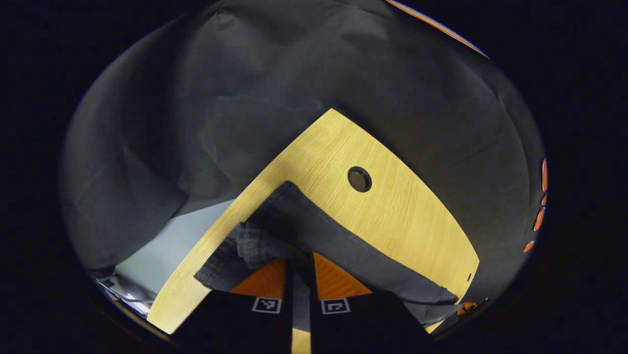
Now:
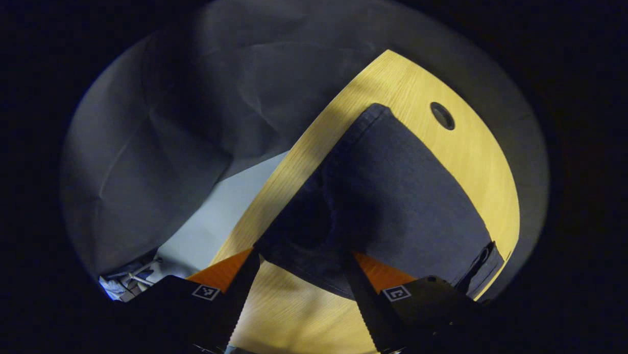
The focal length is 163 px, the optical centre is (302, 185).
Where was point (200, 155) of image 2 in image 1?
[161, 190]
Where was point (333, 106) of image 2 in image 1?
[249, 184]
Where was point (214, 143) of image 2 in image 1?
[174, 181]
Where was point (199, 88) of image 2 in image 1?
[169, 131]
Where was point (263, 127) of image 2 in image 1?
[217, 174]
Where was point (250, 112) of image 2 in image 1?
[207, 160]
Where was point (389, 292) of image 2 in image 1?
on the gripper
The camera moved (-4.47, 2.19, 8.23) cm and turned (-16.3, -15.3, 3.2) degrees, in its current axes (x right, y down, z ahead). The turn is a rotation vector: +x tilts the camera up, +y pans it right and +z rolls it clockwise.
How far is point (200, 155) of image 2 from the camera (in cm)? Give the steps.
Match in image 1: (161, 190)
Lens distortion: too large to triangulate
Depth ≈ 49.3 cm
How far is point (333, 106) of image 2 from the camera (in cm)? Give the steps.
Match in image 1: (249, 184)
Lens distortion: too large to triangulate
Depth ≈ 13.4 cm
